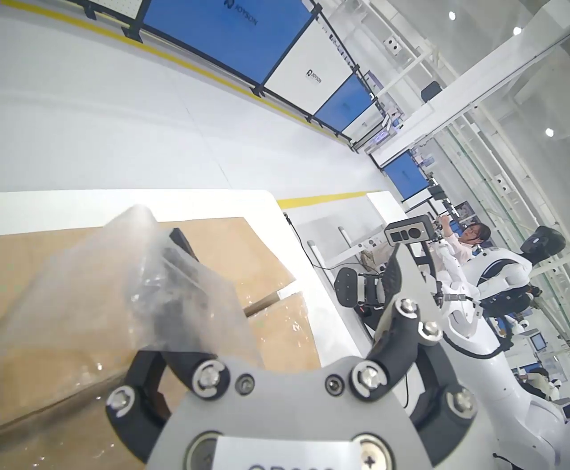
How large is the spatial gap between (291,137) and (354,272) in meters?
2.930

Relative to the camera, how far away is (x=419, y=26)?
5.694m

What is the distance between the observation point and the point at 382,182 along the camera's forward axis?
19.399ft

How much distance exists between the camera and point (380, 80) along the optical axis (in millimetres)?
6425

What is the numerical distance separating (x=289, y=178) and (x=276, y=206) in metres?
1.671

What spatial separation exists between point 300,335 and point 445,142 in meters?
8.533

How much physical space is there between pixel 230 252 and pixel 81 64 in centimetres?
174.4

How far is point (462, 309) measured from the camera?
1.123 ft

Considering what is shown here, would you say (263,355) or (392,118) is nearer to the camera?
(263,355)

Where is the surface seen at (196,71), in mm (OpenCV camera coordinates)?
(-911, -1580, 1962)

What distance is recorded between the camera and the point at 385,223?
1397mm

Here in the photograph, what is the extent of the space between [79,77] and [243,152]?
3.661 feet

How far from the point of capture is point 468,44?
16.775ft

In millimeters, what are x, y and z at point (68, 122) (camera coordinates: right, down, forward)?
(-1051, -534, 918)

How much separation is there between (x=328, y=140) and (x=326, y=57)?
1553 mm

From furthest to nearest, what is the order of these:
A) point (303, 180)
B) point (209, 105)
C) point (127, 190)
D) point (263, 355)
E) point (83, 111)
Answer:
point (303, 180), point (209, 105), point (83, 111), point (127, 190), point (263, 355)

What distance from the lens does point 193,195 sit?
1.519ft

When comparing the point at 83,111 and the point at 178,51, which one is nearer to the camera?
the point at 83,111

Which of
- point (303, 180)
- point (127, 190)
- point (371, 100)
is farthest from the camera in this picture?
point (371, 100)

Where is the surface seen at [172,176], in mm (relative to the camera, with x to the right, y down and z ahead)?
(-685, -343, 1204)

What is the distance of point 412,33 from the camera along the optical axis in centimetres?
572.1

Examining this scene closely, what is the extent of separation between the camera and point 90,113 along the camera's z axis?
1017 mm
